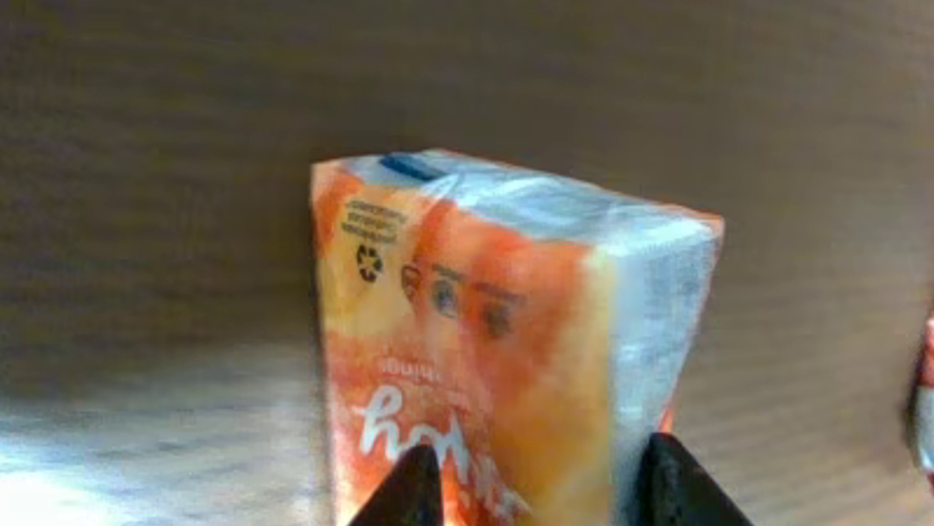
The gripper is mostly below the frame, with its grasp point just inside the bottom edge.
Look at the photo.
The orange tissue pack at x=486, y=279: how far above or below the gripper axis, as the wrist camera sees it in centimetres? A rough figure will do.
Answer: up by 3 cm
